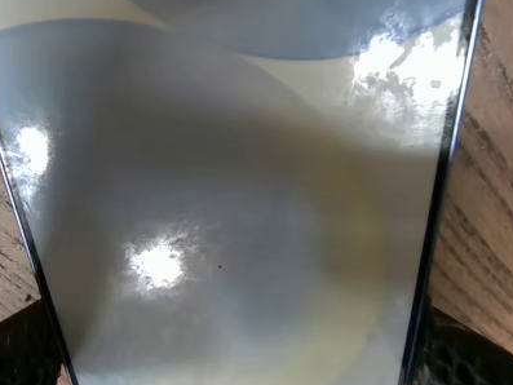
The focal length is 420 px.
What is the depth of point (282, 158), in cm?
7.4
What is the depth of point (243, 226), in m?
0.079
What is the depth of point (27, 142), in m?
0.076
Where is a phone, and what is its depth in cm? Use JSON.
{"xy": [221, 79], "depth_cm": 6.9}
